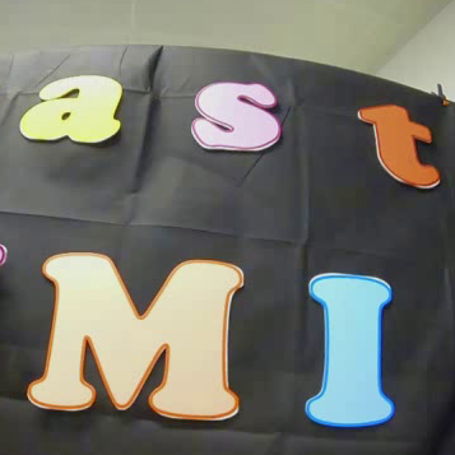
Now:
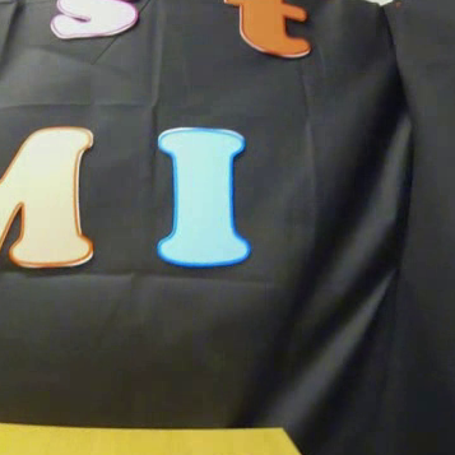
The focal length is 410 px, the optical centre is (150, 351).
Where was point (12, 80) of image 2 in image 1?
[152, 192]
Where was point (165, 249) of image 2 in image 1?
[313, 408]
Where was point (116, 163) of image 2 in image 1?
[265, 308]
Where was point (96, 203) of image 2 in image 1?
[244, 353]
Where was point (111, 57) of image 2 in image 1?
[258, 180]
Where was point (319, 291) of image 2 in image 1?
[448, 444]
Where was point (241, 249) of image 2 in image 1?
[386, 409]
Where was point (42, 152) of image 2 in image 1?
[190, 288]
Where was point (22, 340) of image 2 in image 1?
out of view
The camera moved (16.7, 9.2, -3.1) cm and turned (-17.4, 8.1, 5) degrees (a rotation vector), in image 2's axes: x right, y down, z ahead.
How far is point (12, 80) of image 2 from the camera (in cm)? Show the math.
In image 1: (152, 192)
Lens distortion: too large to triangulate
Estimated depth ≈ 65.7 cm
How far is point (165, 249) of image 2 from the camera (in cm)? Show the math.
In image 1: (313, 408)
Lens distortion: too large to triangulate
Estimated depth ≈ 76.3 cm
